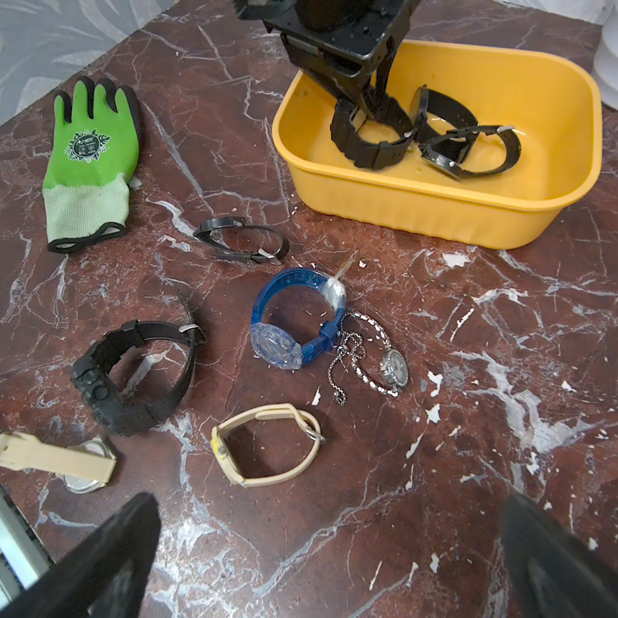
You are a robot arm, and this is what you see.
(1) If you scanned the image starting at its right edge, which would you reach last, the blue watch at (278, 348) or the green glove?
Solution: the green glove
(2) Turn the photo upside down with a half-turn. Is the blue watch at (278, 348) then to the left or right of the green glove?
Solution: left
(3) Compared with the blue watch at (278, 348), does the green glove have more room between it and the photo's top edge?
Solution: no
